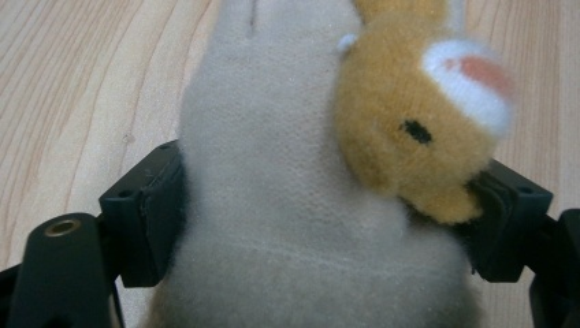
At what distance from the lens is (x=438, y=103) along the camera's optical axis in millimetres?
67

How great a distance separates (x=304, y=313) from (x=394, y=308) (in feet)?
0.073

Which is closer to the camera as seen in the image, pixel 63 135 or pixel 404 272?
pixel 404 272

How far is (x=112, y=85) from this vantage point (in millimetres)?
115

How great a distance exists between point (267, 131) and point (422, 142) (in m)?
0.037

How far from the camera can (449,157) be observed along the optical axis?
6.9 centimetres

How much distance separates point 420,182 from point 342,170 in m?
0.019

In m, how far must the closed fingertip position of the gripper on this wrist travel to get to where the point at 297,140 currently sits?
0.035

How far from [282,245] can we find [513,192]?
2.13 inches

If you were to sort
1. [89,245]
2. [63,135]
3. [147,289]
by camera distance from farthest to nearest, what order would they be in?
1. [63,135]
2. [147,289]
3. [89,245]

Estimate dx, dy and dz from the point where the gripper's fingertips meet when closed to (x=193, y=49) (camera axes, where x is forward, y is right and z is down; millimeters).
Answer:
(13, -44, -42)

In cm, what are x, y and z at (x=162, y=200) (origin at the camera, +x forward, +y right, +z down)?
(7.5, -3.2, 0.9)

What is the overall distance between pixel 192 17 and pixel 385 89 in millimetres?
97

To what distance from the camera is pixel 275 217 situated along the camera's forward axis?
7.2cm

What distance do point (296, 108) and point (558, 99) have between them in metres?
0.111

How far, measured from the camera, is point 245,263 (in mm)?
72

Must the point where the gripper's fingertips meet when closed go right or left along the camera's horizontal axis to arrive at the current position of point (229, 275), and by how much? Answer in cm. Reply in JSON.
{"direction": "left", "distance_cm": 2.0}

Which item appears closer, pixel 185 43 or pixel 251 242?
pixel 251 242

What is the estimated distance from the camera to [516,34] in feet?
0.405

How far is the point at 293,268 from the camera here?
0.069m

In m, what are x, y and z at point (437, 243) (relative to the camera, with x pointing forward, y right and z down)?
(0.079, 0.039, 0.021)

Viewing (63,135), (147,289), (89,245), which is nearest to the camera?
(89,245)

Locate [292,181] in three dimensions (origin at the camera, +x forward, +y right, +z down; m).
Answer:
(0.071, 0.000, 0.004)

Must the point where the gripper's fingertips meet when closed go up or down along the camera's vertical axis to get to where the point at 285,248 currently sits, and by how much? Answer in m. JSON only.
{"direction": "down", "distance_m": 0.025}

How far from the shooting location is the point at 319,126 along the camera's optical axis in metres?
0.073

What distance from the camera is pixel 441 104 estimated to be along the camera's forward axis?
0.220 ft
